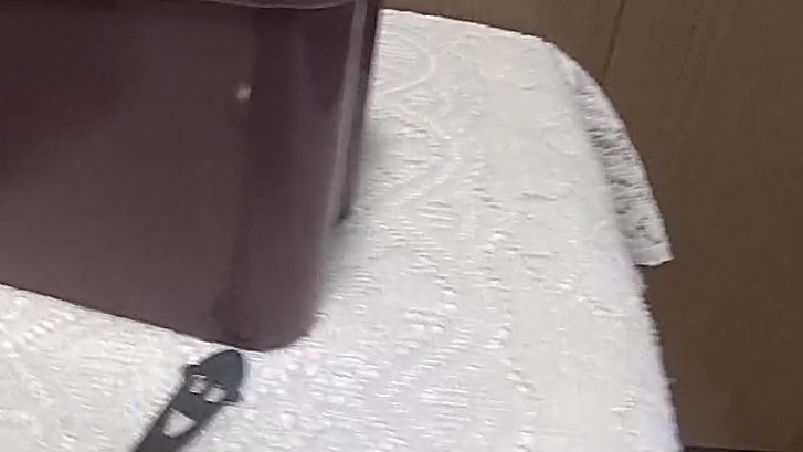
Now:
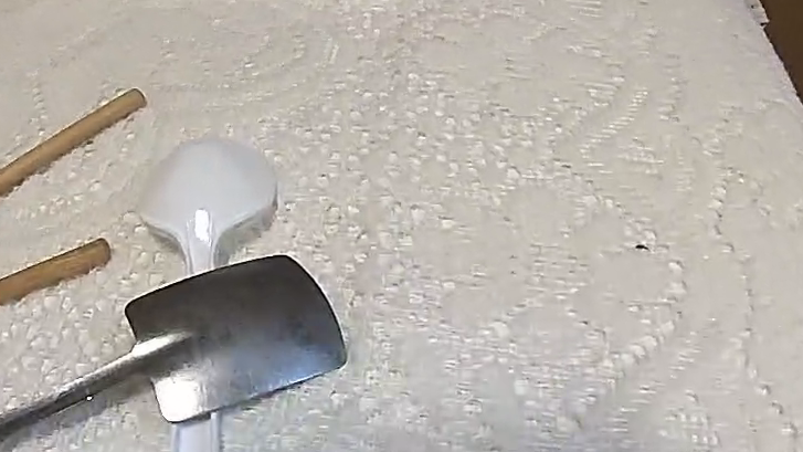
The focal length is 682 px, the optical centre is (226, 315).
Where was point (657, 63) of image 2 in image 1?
out of view
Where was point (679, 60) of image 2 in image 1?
out of view
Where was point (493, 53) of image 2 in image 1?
out of view
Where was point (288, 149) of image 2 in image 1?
out of view
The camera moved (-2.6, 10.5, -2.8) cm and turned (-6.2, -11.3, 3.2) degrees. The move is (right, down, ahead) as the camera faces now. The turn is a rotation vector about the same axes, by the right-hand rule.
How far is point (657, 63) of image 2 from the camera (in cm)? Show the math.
Match in image 1: out of view, so can't triangulate
Estimated depth ≈ 17.0 cm
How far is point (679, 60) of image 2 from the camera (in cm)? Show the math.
Match in image 1: out of view, so can't triangulate
Estimated depth ≈ 16.9 cm
